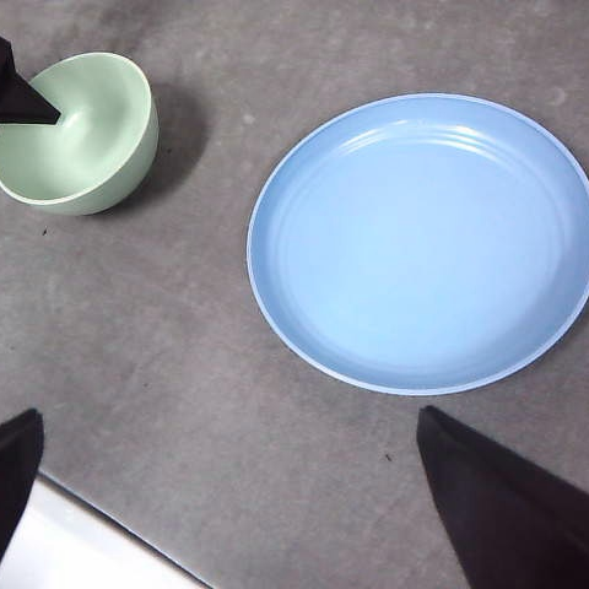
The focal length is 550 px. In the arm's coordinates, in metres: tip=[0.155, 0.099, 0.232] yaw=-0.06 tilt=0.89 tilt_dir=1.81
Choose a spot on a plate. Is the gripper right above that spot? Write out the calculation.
Plate: pixel (425, 239)
Where the gripper would land: (365, 513)
Gap right in the picture ~ 0.056 m
Gap up in the picture ~ 0.160 m
Picture right, in the arm's axes = (cos(yaw), sin(yaw)) = (cos(-0.06), sin(-0.06)) = (0.998, -0.060)
Picture up, in the arm's axes = (-sin(yaw), cos(yaw)) = (0.060, 0.998)
Move = gap right * picture right + gap up * picture up = 0.056 * (0.998, -0.060) + 0.160 * (0.060, 0.998) = (0.065, 0.156) m
Goal = tip + move = (0.155, 0.099) + (0.065, 0.156) = (0.220, 0.255) m
Distance to move = sqrt(0.065**2 + 0.156**2) = 0.169 m
Lined up (within 0.02 m)? 0.169 >= 0.02, so no
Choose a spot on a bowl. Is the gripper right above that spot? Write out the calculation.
Bowl: pixel (80, 136)
Where the gripper would land: (365, 513)
Gap right in the picture ~ -0.199 m
Gap up in the picture ~ 0.297 m
Picture right, in the arm's axes = (cos(yaw), sin(yaw)) = (cos(-0.06), sin(-0.06)) = (0.998, -0.060)
Picture up, in the arm's axes = (-sin(yaw), cos(yaw)) = (0.060, 0.998)
Move = gap right * picture right + gap up * picture up = -0.199 * (0.998, -0.060) + 0.297 * (0.060, 0.998) = (-0.181, 0.308) m
Goal = tip + move = (0.155, 0.099) + (-0.181, 0.308) = (-0.026, 0.407) m
Distance to move = sqrt((-0.181)**2 + 0.308**2) = 0.357 m
Lined up (within 0.02 m)? 0.357 >= 0.02, so no
